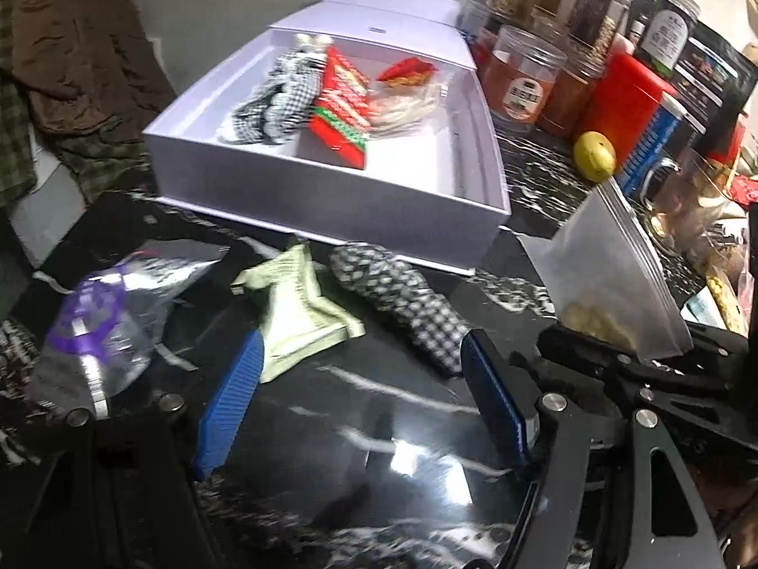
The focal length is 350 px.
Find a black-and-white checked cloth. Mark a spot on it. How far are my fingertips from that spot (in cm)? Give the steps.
Where the fingertips would meet: at (358, 331), depth: about 13.1 cm
Black-and-white checked cloth: at (367, 269), depth: about 18.5 cm
Ahead = object depth - fingertip depth = 18.5 - 13.1 = 5.4 cm
Right of the fingertips: about 0.5 cm
Down from the fingertips: about -1.9 cm
Straight-line distance = sqrt(ahead^2 + right^2 + down^2) = sqrt(5.4^2 + 0.5^2 + (-1.9)^2) = 5.7 cm
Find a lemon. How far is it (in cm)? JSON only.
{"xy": [594, 152], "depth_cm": 30.8}
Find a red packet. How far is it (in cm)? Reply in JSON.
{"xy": [339, 119], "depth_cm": 25.0}
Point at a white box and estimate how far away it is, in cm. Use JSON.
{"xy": [431, 198], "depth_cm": 18.0}
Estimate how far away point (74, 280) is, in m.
0.164
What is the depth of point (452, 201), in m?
0.178
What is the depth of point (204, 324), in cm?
16.9
